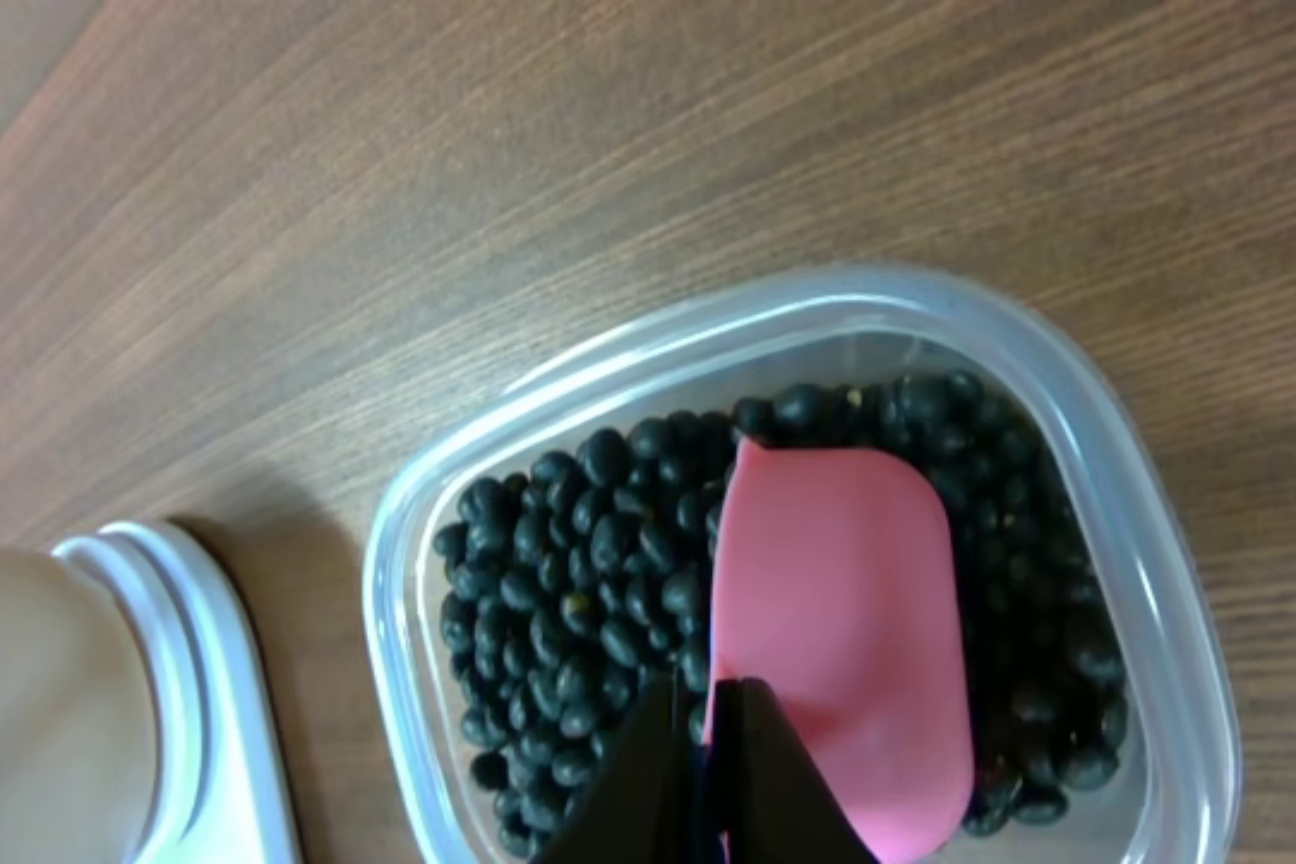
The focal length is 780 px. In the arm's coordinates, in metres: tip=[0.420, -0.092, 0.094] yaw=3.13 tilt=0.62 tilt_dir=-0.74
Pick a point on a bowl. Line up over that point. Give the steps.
Bowl: at (843, 325)
Where the gripper would land: (787, 658)
Gap right in the image ≈ 0.004 m
Gap up in the image ≈ 0.050 m
Image right, in the arm's axes = (cos(yaw), sin(yaw)) = (cos(3.13), sin(3.13)) = (-1.000, 0.012)
Image up, in the arm's axes = (-sin(yaw), cos(yaw)) = (-0.012, -1.000)
Move = gap right × image right + gap up × image up = 0.004 × (-1.000, 0.012) + 0.050 × (-0.012, -1.000) = (-0.005, -0.050) m
Target = tip + move = (0.420, -0.092) + (-0.005, -0.050) = (0.415, -0.142) m
Length of the move = √((-0.005)² + (-0.050)²) = 0.050 m
Lined up before moving (within 0.02 m)? 0.050 ≥ 0.02, so no
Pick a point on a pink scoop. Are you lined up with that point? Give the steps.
Pink scoop: at (831, 579)
Where the gripper would land: (787, 658)
Gap right in the image ≈ 0.005 m
Gap up in the image ≈ 0.011 m
Image right, in the arm's axes = (cos(yaw), sin(yaw)) = (cos(3.13), sin(3.13)) = (-1.000, 0.012)
Image up, in the arm's axes = (-sin(yaw), cos(yaw)) = (-0.012, -1.000)
Move = gap right × image right + gap up × image up = 0.005 × (-1.000, 0.012) + 0.011 × (-0.012, -1.000) = (-0.005, -0.011) m
Target = tip + move = (0.420, -0.092) + (-0.005, -0.011) = (0.415, -0.103) m
Length of the move = √((-0.005)² + (-0.011)²) = 0.012 m
Lined up (within 0.02 m)? 0.012 < 0.02, so yes
